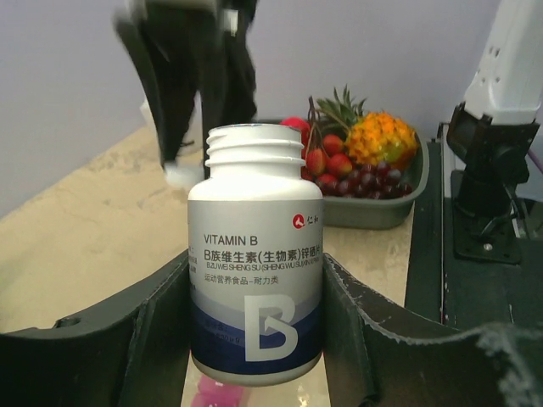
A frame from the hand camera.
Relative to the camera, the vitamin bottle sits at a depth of 4 inches.
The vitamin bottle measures 2 inches across.
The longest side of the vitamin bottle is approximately 3 inches.
